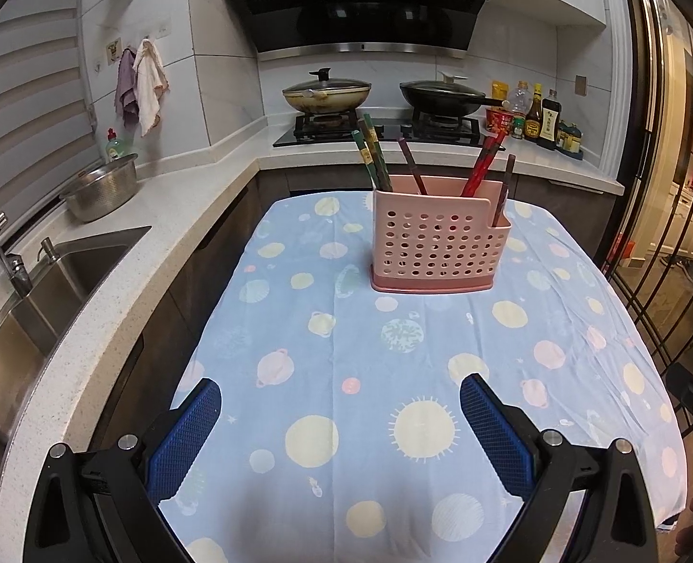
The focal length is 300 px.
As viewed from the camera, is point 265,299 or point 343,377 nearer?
point 343,377

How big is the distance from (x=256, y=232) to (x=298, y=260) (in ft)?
0.472

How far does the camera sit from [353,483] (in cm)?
21.4

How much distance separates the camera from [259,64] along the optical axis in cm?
101.6

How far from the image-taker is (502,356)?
309mm

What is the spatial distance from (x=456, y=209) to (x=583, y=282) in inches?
12.76

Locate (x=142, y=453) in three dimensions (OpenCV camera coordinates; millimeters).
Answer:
(-58, 49, 58)

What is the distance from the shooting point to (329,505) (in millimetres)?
198

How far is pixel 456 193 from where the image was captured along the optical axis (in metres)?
0.364

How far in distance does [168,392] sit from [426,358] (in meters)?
0.400

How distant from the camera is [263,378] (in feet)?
0.990

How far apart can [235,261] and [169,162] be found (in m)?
0.449

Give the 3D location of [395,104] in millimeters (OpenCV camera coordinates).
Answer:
(226, -797, 1142)

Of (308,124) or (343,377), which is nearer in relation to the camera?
(343,377)

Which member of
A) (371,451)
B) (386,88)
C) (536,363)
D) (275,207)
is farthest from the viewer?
(386,88)

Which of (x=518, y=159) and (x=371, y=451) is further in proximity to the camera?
(x=518, y=159)

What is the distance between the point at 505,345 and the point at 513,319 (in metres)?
0.051

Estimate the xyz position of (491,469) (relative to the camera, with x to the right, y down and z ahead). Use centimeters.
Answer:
(13.8, 17.4, 21.0)

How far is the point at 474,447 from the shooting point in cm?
23.1

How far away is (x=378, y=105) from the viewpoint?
115.1cm

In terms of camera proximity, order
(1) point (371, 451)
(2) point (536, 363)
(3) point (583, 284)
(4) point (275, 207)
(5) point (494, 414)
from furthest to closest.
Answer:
1. (4) point (275, 207)
2. (3) point (583, 284)
3. (2) point (536, 363)
4. (1) point (371, 451)
5. (5) point (494, 414)

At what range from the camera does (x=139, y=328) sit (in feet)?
1.055

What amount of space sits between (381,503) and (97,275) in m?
0.703
